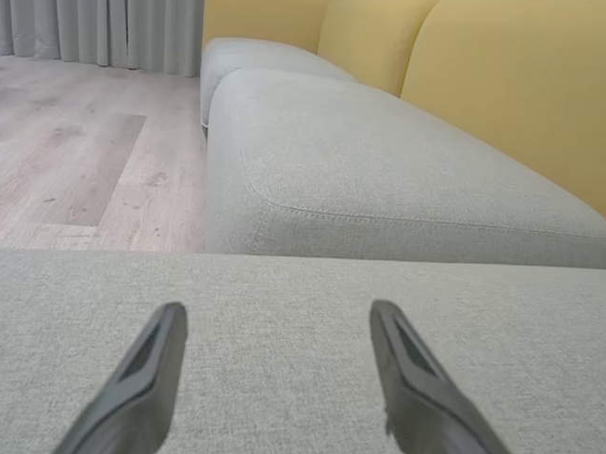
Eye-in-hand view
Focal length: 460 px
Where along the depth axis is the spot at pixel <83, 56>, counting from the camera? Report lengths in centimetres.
about 315.1 cm
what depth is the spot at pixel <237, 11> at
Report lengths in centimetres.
about 263.8 cm
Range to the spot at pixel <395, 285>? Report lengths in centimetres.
about 31.6 cm
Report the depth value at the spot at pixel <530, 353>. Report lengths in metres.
about 0.254 m
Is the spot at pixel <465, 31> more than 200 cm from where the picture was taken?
no
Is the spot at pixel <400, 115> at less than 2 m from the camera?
yes
